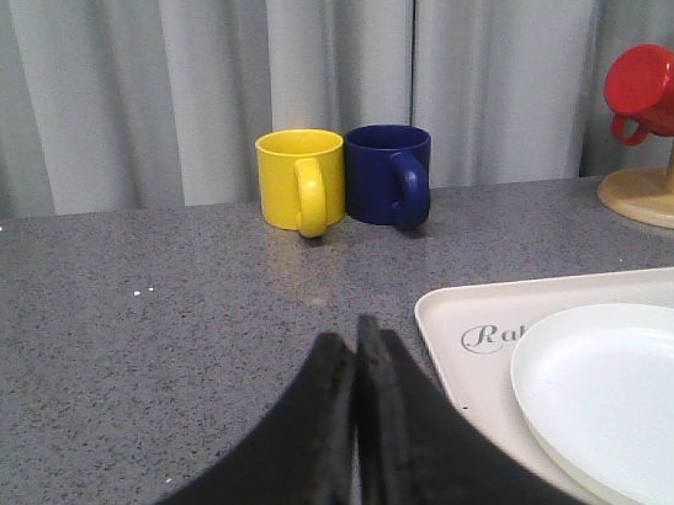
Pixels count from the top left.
1. Could you tell me whether the yellow mug would fit into a gap 4 cm wide? Write 1 for yes and 0 for no.
0
